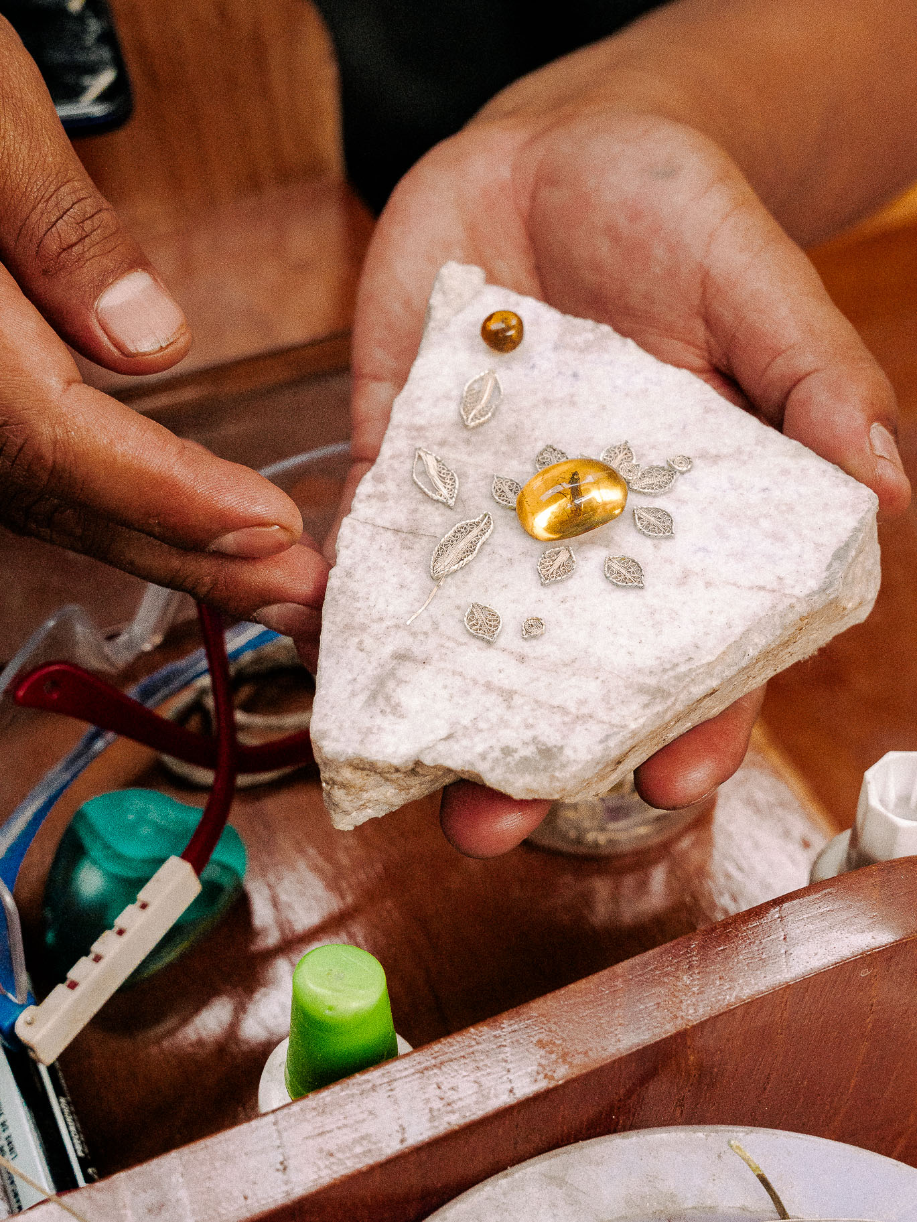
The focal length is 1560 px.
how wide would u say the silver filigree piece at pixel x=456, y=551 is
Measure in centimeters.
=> Maybe 0.7 centimeters.
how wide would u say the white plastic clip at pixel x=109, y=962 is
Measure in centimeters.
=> Maybe 0.9 centimeters.
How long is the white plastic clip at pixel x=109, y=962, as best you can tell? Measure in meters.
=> Maybe 0.046 meters.
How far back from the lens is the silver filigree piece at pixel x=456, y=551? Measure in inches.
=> Somewhere near 12.5 inches.
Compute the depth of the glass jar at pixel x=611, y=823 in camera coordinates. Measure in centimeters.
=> I'd estimate 34.2 centimeters.
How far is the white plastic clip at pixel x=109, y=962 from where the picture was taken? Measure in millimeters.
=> The white plastic clip at pixel x=109, y=962 sits about 296 millimeters away.
